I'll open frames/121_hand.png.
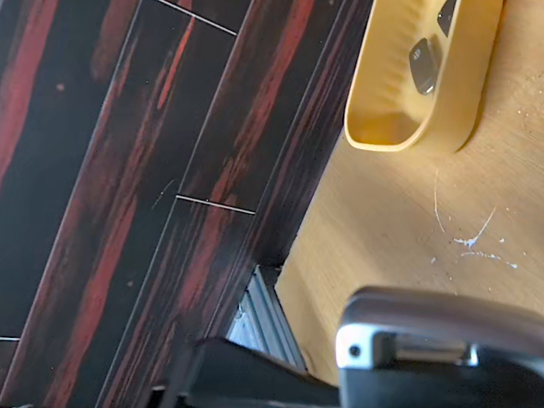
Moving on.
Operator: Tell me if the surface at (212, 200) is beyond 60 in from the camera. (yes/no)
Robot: No
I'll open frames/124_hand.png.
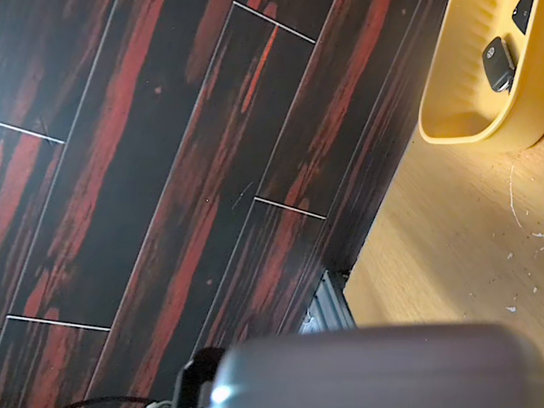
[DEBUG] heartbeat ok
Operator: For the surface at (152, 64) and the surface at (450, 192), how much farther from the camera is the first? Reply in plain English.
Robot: It's 5.5 in farther away.
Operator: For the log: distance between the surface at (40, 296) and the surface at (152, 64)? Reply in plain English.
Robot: It's about 12.6 in.
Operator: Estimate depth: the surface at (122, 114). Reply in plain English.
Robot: 27.0 in.
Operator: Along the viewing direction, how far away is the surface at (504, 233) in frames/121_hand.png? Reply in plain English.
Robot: 14.6 in, roughly.
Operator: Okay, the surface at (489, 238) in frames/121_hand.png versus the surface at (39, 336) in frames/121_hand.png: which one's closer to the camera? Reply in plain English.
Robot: The surface at (489, 238) in frames/121_hand.png is the nearer one.
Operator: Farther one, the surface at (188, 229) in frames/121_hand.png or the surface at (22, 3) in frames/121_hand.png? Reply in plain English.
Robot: The more distant is the surface at (188, 229) in frames/121_hand.png.
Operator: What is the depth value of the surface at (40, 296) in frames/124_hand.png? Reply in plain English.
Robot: Looks like 30.2 in.
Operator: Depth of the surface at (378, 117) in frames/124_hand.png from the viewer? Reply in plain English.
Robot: Approximately 28.3 in.
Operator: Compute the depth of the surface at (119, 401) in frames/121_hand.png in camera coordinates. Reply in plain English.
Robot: That's 34.9 in.
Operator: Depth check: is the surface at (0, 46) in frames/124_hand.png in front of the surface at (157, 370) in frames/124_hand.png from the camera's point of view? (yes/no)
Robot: Yes
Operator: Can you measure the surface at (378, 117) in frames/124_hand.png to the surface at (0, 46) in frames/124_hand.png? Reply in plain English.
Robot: Around 17.5 in, point to point.
